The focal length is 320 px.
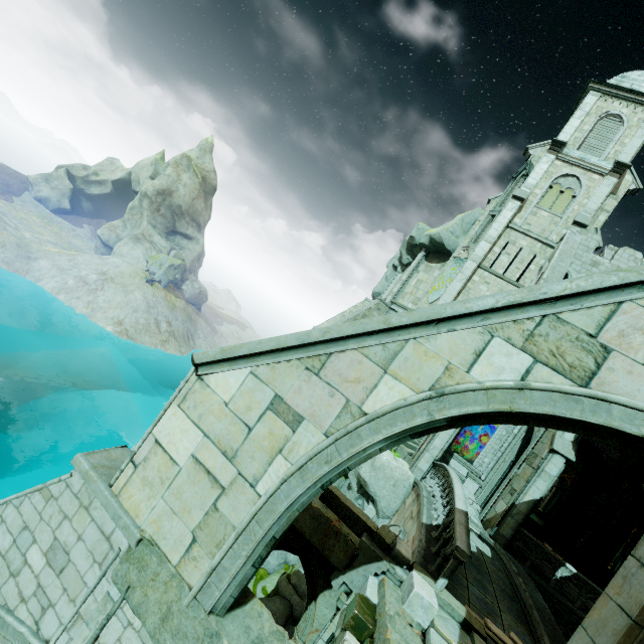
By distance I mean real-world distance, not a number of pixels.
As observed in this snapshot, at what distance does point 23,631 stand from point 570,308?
810 cm

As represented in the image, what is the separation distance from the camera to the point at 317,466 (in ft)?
12.7

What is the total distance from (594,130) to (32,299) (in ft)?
188

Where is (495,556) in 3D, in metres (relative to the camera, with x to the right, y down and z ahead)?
(6.41, 8.68, 11.89)

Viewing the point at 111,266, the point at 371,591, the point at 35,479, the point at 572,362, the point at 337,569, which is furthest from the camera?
the point at 111,266

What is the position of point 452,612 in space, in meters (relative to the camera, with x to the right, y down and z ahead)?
(2.70, 6.02, 6.67)

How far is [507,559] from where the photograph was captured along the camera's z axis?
11242mm

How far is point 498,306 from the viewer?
3.58 meters

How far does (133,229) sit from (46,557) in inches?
2457

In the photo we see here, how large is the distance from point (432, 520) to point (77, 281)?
49.4m

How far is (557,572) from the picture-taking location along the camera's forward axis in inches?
536

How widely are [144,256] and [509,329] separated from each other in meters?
59.5

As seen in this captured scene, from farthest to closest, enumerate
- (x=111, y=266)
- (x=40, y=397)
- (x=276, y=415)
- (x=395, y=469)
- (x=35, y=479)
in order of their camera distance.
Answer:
(x=111, y=266), (x=40, y=397), (x=35, y=479), (x=395, y=469), (x=276, y=415)

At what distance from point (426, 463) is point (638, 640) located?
44.3ft

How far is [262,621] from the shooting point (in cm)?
421

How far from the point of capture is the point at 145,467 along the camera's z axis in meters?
4.52

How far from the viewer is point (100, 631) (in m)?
4.18

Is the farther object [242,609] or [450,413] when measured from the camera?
[242,609]

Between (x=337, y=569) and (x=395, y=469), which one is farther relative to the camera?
(x=395, y=469)

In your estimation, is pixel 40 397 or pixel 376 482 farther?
pixel 40 397

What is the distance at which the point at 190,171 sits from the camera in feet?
193

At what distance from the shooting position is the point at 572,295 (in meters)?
3.44

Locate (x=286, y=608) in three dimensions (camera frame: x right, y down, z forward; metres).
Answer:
(-1.73, 13.89, 15.62)
